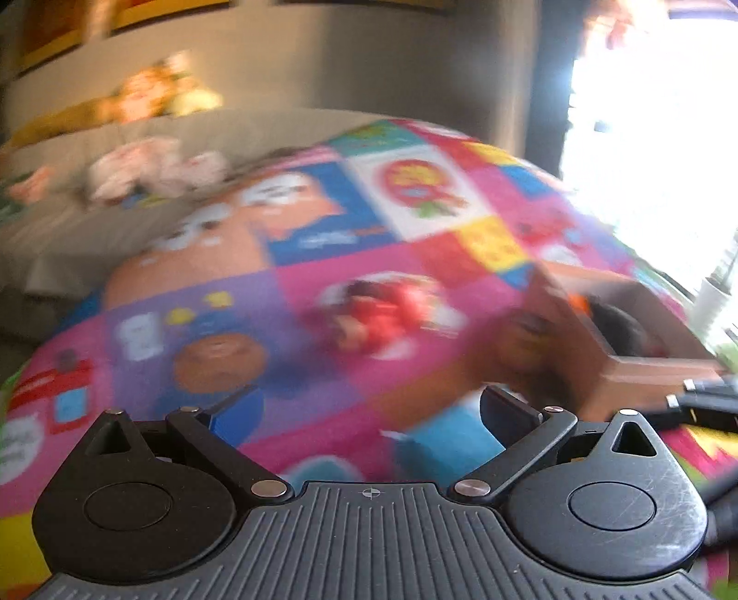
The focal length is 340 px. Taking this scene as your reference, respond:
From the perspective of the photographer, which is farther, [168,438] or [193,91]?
[193,91]

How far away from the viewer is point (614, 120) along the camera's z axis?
2.211m

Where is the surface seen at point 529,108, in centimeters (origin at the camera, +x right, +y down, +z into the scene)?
(58.0, -71.4, 101.5)

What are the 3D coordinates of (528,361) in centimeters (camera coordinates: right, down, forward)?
(15.6, 5.5, 31.2)

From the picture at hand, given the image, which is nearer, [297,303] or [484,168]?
[297,303]

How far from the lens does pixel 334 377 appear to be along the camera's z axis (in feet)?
0.916

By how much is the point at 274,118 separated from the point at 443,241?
94.8cm

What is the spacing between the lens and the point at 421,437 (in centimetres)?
23.3

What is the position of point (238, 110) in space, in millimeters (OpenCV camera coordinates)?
(-490, -724, 1071)

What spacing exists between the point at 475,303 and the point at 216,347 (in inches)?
11.76

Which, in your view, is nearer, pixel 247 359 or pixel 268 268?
pixel 247 359

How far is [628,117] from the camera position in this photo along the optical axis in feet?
6.658

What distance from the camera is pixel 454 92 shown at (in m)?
1.242

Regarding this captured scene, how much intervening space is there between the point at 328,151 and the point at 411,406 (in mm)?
477

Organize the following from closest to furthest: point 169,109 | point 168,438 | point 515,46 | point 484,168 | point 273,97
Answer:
1. point 168,438
2. point 484,168
3. point 515,46
4. point 169,109
5. point 273,97

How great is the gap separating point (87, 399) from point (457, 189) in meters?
0.598

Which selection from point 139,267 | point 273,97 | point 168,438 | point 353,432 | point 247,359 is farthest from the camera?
point 273,97

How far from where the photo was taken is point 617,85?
1.978 m

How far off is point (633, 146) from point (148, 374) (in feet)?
11.019

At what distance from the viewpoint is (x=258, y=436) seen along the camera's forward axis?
216 mm

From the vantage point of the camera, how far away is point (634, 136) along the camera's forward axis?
2.025m

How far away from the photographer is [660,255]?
2.013 m

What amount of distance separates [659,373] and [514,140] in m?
1.018
